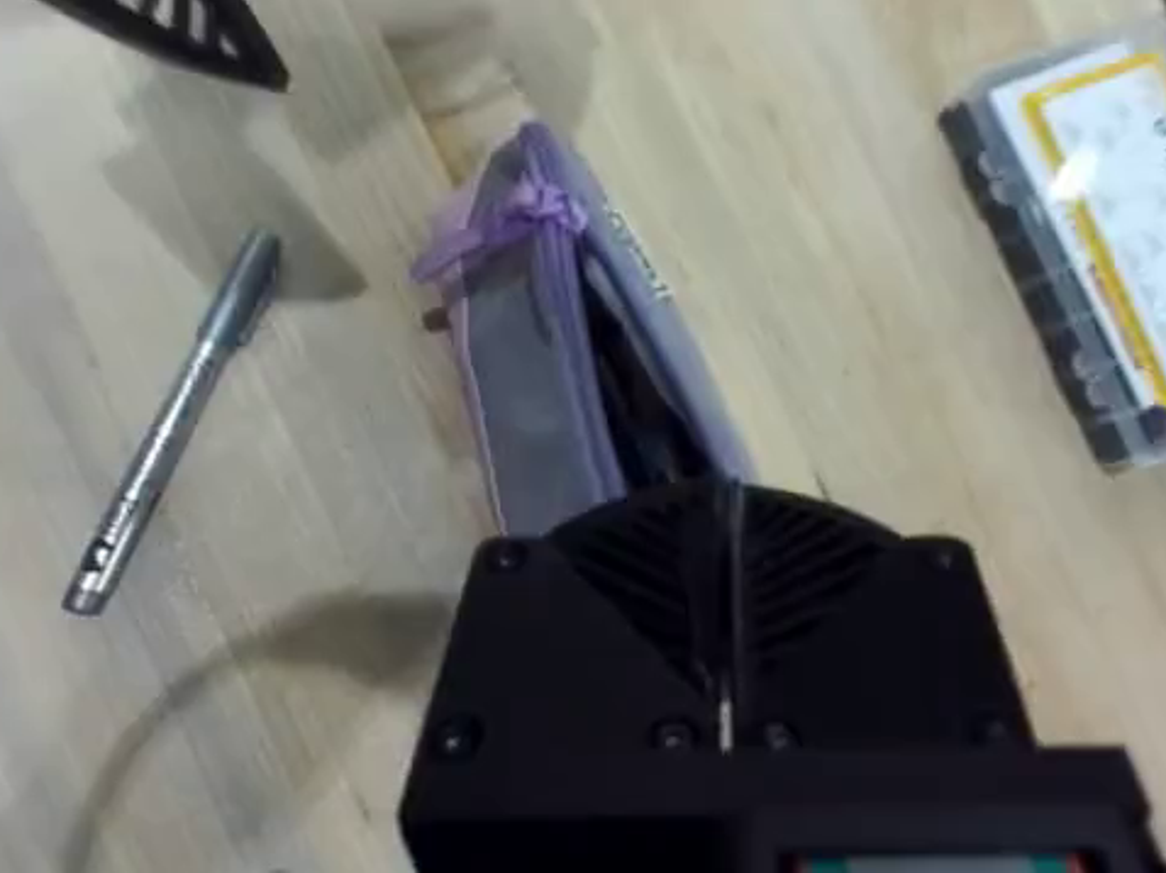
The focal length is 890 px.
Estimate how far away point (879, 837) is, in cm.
9.7
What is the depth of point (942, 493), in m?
0.408
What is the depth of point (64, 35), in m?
0.325
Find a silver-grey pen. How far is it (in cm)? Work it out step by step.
Pixel: (225, 332)
Opposite edges: (77, 613), (274, 237)
Span in pixels = sqrt((274 - 77)**2 + (613 - 237)**2) = 424 px
True span ~ 14.3 cm
Depth = focal length * true span / span in pixels = 890 * 14.3 / 424 = 30.0 cm
